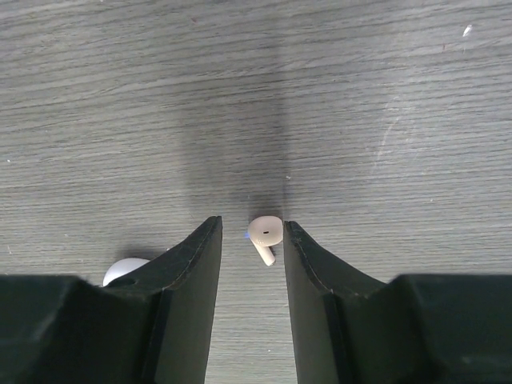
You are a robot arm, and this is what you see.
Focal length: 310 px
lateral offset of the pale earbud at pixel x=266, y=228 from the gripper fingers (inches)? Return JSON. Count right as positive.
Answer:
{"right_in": 0.3}
